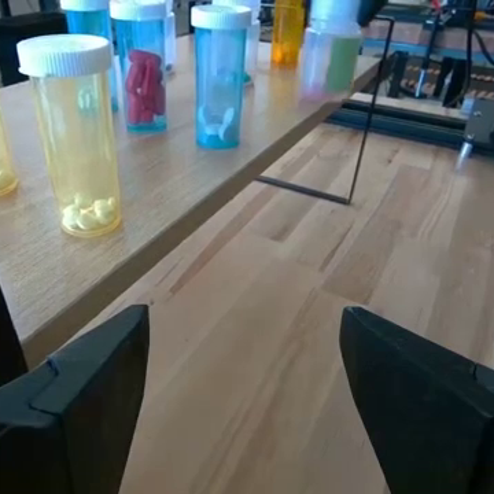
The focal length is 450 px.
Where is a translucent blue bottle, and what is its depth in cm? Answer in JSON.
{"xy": [220, 21], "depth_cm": 19.2}
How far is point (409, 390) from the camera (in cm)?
7.7
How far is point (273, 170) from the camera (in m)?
0.543
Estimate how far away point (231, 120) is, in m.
0.219
